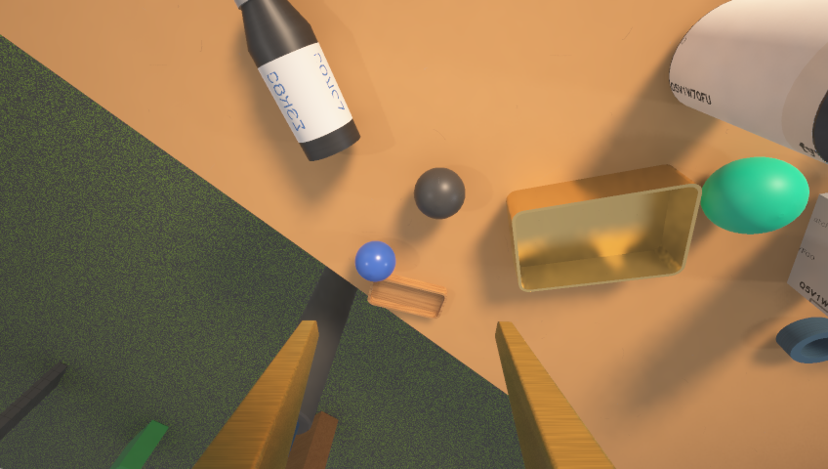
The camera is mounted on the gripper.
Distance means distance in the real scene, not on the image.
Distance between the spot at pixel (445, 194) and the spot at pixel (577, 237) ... 143 millimetres
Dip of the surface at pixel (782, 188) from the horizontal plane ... 38°
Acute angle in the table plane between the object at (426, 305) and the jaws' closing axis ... 12°
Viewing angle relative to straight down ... 34°
